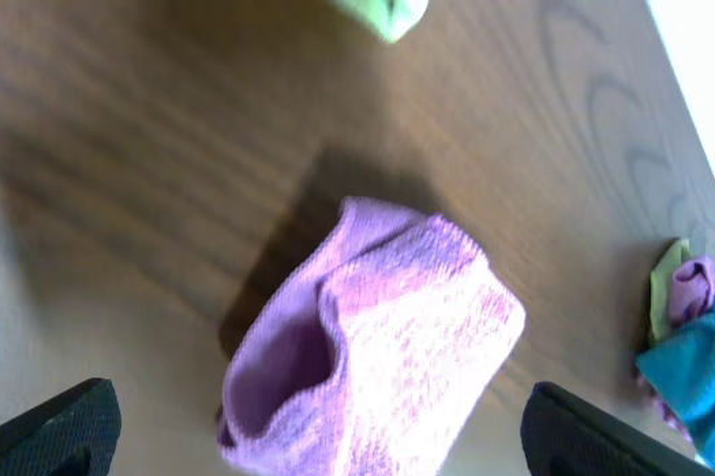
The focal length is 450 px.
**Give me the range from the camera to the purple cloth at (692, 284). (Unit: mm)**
approx. 454 mm

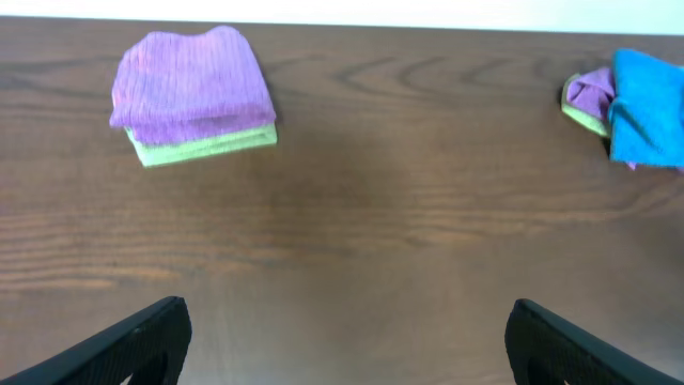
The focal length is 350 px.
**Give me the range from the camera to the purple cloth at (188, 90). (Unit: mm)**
approx. 369 mm

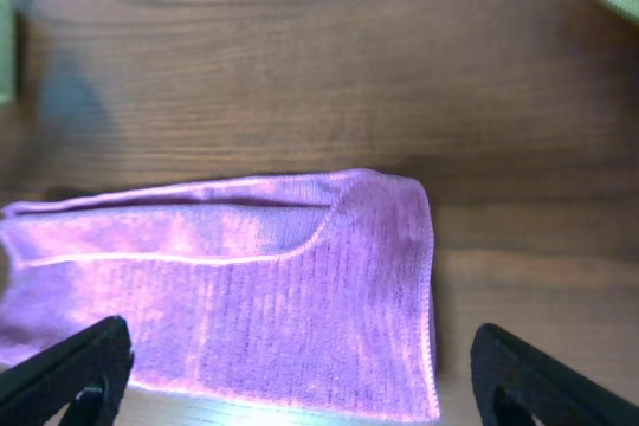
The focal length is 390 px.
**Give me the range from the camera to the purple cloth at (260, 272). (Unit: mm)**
approx. 235 mm

